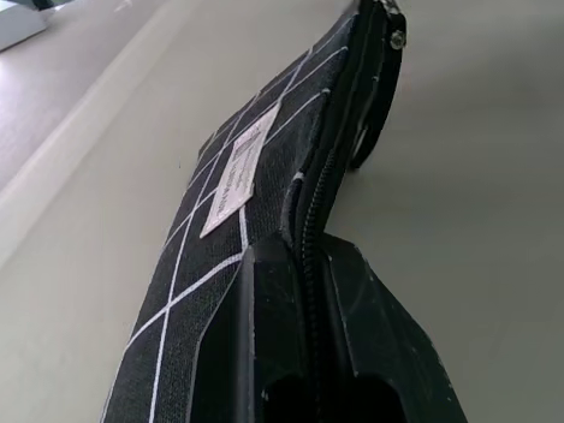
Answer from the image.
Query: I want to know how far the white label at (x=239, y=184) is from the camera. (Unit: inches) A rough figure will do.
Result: It's 5 in away.
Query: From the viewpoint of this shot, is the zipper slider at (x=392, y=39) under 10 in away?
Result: Yes.
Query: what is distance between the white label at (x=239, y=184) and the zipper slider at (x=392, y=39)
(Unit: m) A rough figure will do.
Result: Best guess: 0.06 m.
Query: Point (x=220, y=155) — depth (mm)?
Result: 174 mm from the camera.
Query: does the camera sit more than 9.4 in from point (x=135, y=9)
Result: Yes.
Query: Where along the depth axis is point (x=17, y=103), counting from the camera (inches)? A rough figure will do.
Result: Its depth is about 17 in.
